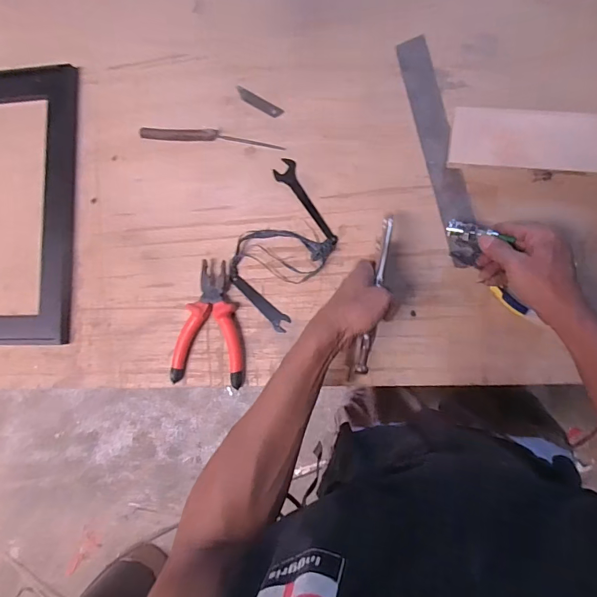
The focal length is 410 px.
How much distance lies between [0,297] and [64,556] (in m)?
1.23

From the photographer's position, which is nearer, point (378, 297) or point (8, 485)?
point (378, 297)

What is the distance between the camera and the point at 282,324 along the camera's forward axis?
60.3 cm

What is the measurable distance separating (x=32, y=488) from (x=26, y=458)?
0.364ft

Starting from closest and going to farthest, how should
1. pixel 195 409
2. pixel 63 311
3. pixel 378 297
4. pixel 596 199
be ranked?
1. pixel 378 297
2. pixel 596 199
3. pixel 63 311
4. pixel 195 409

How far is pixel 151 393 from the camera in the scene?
4.682ft

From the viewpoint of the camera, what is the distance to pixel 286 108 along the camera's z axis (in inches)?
24.61

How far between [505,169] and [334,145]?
0.24 meters

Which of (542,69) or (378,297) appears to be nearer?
(378,297)

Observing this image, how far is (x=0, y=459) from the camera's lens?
1.54 metres

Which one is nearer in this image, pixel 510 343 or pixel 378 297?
pixel 378 297

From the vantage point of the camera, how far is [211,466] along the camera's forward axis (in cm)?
38.8

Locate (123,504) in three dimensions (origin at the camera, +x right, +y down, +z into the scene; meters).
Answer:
(-0.605, 0.712, 1.419)

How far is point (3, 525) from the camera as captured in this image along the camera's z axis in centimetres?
148.0

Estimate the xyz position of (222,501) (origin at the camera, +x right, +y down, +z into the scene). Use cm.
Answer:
(-6.9, 18.3, 37.0)

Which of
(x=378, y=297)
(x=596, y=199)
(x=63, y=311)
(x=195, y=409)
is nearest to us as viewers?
(x=378, y=297)

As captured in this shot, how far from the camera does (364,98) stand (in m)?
0.61

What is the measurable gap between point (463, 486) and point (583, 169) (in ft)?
1.46

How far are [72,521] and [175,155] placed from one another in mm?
1435

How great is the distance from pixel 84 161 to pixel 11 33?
0.27m

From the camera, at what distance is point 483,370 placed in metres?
0.56

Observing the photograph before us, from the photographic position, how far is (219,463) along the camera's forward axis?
387 millimetres

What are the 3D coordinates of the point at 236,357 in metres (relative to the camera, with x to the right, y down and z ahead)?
(-0.090, 0.086, 0.594)
